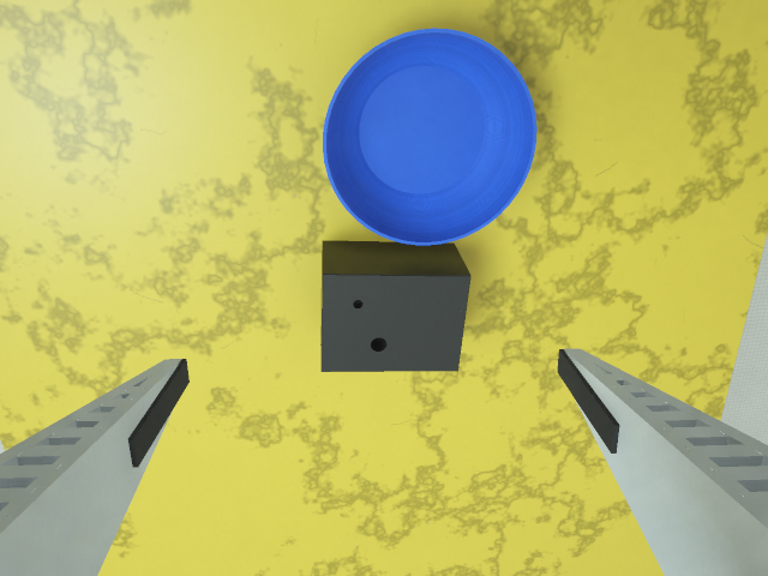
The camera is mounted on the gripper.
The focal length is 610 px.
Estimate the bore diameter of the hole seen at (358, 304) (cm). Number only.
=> 0.5
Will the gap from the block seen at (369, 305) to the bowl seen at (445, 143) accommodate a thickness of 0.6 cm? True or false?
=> True
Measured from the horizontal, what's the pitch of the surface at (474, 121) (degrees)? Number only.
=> 0
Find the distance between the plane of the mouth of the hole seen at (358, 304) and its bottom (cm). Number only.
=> 0.6
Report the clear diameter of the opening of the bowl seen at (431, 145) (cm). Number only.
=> 10.7
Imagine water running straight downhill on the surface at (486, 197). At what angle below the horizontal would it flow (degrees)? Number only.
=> 58
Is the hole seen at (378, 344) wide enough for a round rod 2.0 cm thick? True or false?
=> False
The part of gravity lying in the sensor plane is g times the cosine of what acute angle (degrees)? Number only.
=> 63
